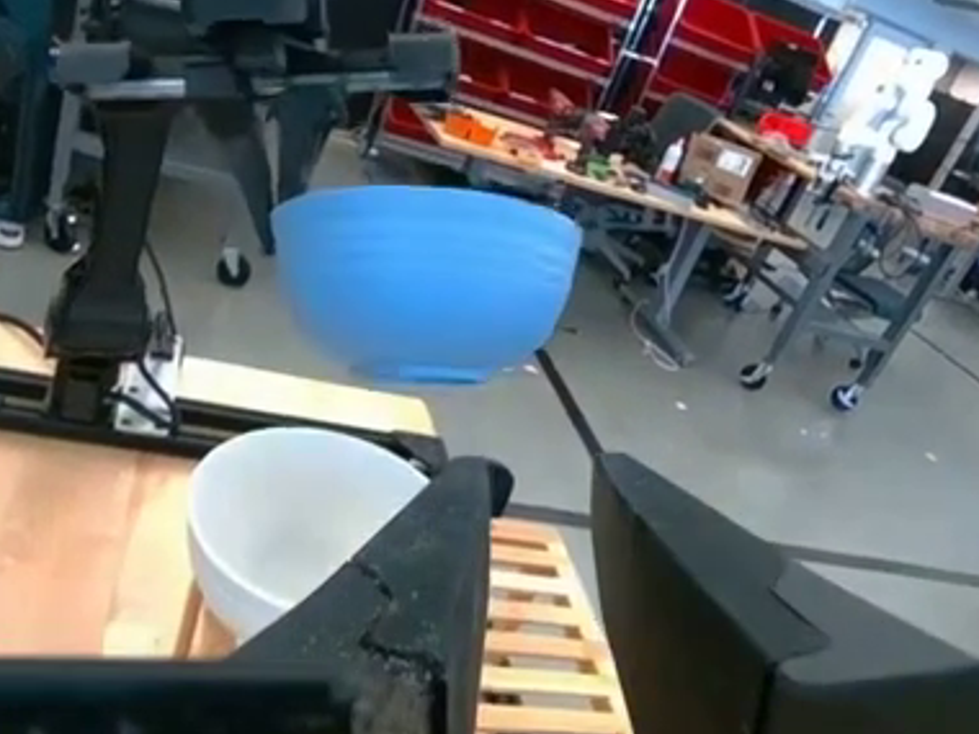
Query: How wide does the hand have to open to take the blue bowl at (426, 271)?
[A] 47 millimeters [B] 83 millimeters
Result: B
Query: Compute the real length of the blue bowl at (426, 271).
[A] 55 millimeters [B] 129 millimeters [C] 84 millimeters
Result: B
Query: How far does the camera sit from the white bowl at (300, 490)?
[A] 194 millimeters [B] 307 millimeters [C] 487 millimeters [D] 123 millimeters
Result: C
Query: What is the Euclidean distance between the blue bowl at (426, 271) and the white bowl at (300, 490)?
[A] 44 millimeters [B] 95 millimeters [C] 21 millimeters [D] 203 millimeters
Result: D
